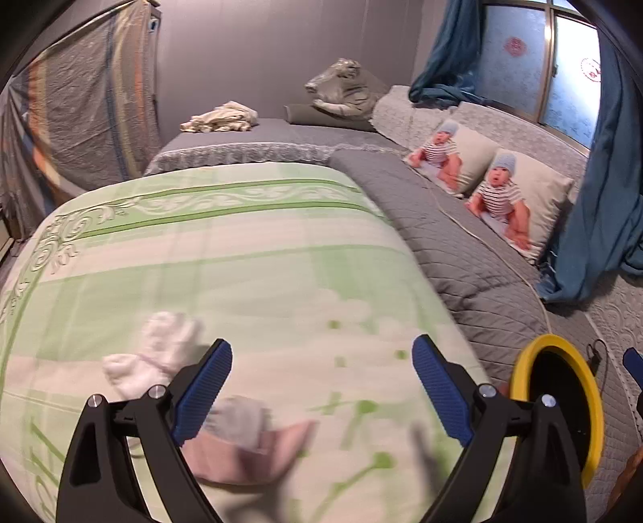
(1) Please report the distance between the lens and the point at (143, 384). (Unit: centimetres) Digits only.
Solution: 12.4
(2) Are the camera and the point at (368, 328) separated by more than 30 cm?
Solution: nope
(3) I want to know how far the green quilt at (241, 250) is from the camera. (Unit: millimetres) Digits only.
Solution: 276
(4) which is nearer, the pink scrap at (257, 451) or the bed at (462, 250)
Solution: pink scrap
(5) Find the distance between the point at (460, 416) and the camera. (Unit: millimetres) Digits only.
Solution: 60
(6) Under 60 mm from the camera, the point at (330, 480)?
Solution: nope
